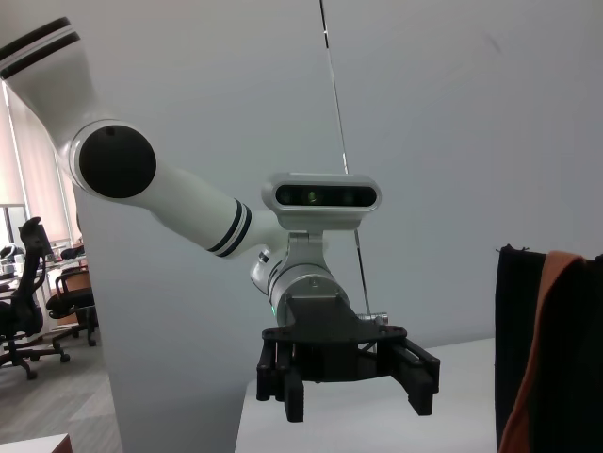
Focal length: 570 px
Tell me if the bag located at (551,350) is nearer to the camera than 10 centimetres. Yes or no? No
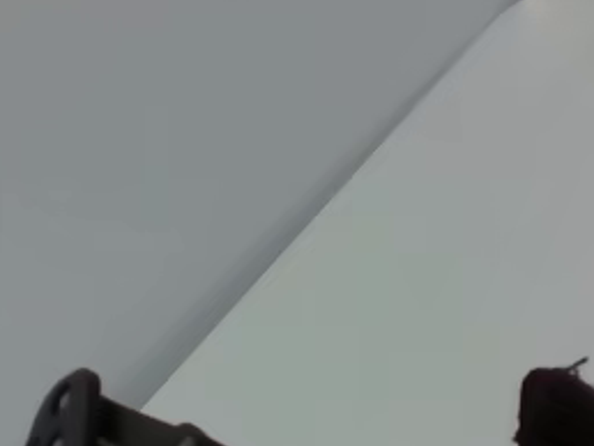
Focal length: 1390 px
Tell me if pixel (116,205) is nearer to the camera than 39 centimetres. Yes or no? No
